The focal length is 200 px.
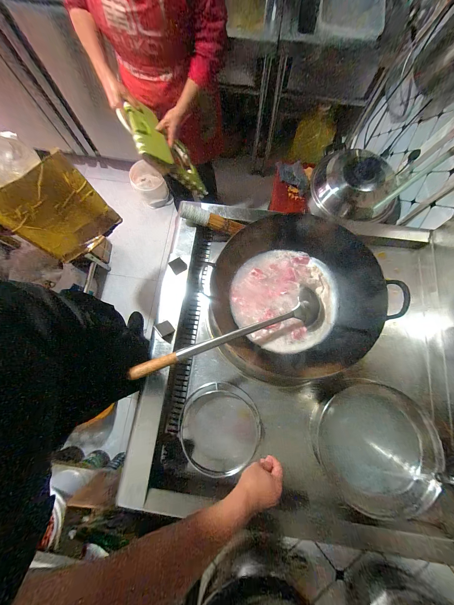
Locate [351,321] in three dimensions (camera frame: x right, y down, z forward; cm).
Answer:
(32.8, 5.0, 53.5)

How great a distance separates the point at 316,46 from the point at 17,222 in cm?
160.8

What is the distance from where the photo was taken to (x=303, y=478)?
0.58 m

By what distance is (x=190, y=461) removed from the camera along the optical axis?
1.879ft

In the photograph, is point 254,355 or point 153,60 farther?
point 153,60

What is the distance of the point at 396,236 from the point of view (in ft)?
2.25

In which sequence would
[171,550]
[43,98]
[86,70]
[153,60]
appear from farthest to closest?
[43,98] → [86,70] → [153,60] → [171,550]

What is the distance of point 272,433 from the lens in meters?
0.61

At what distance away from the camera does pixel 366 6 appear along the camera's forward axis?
127.9 cm

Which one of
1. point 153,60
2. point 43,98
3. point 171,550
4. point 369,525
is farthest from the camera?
point 43,98

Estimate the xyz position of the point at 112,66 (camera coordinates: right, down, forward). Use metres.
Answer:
(-0.430, -0.888, 0.762)

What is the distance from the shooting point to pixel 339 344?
521 mm

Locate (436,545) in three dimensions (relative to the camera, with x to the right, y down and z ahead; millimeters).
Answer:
(512, 592, 495)

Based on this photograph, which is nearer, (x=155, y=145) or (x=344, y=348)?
(x=344, y=348)

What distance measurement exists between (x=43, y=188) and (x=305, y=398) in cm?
84.1

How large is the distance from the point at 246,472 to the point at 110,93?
1.26 metres

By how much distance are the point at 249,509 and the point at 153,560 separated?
6.60 inches

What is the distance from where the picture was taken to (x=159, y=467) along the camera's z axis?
0.57 m

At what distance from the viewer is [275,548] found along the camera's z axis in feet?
1.62

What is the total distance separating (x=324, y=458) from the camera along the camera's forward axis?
0.59m

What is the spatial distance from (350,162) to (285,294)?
67.5cm

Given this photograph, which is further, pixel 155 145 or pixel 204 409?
pixel 155 145

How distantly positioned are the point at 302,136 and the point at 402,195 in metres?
0.97
